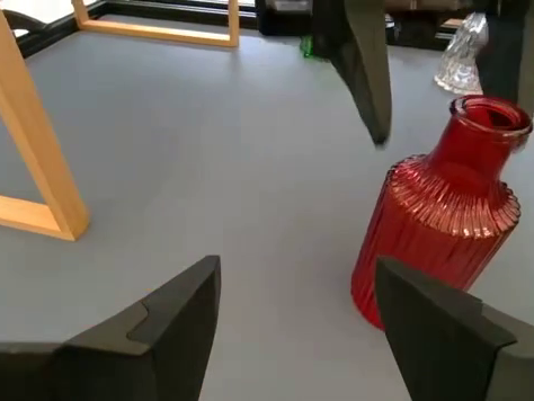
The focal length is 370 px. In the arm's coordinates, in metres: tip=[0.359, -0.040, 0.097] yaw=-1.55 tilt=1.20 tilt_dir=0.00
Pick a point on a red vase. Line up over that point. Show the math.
Red vase: at (439, 220)
Where the gripper would land: below the picture
Error right in the picture ~ 0.063 m
Error up in the picture ~ 0.039 m
Picture right, in the arm's axes = (cos(yaw), sin(yaw)) = (cos(-1.55), sin(-1.55)) = (0.021, -1.000)
Picture up, in the arm's axes = (-sin(yaw), cos(yaw)) = (1.000, 0.021)
Move = error right * picture right + error up * picture up = 0.063 * (0.021, -1.000) + 0.039 * (1.000, 0.021) = (0.040, -0.062) m
Goal = tip + move = (0.359, -0.040) + (0.040, -0.062) = (0.399, -0.102) m
Distance to move = sqrt(0.040**2 + (-0.062)**2) = 0.074 m
Lined up before the move (within 0.02 m)? 0.074 >= 0.02, so no
